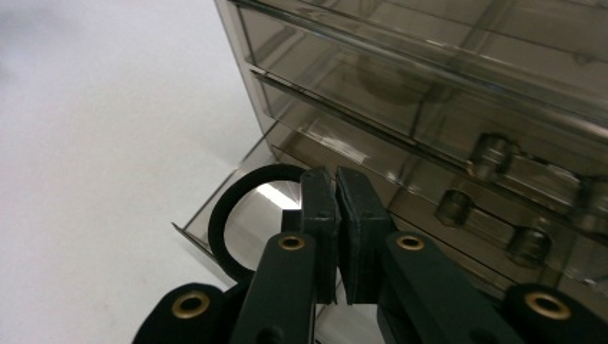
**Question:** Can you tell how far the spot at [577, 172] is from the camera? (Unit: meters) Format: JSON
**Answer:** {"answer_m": 0.075}

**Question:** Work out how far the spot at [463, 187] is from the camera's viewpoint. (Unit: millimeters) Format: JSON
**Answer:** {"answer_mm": 107}

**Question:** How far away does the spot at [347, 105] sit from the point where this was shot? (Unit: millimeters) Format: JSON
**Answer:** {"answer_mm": 115}

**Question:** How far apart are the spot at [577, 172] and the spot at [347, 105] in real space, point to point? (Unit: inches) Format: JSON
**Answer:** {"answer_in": 2.7}

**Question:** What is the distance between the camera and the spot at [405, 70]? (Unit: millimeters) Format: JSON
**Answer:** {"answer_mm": 87}

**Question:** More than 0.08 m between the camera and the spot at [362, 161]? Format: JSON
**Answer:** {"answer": true}

